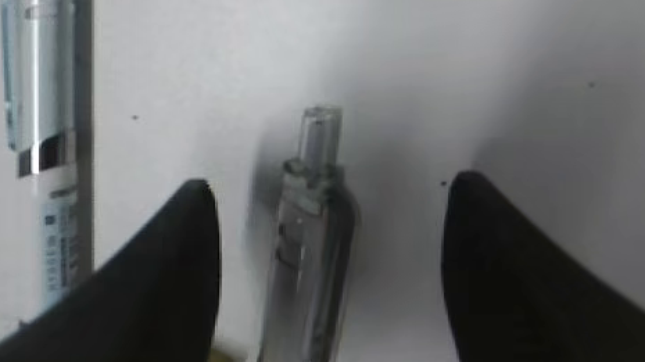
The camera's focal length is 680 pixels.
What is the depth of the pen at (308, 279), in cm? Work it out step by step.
Physical size ≈ 1.5 cm
Endpoints: (269, 274), (345, 284)
Size in pixels = √((345 − 269)² + (284 − 274)²) = 77 px
Depth = focal length × physical size / size in pixels = 680 × 1.5 / 77 = 13.2 cm
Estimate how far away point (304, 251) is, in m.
0.12
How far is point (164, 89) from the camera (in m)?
0.13
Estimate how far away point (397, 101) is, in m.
0.13
